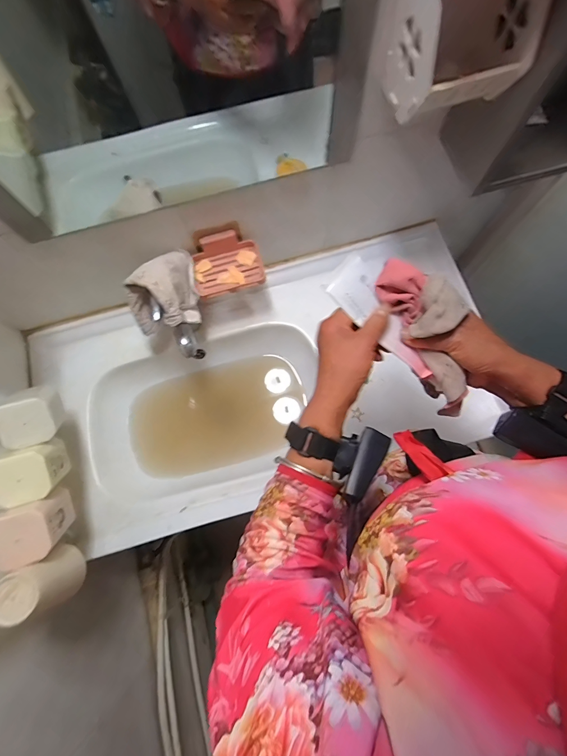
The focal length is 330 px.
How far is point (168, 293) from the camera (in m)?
0.523
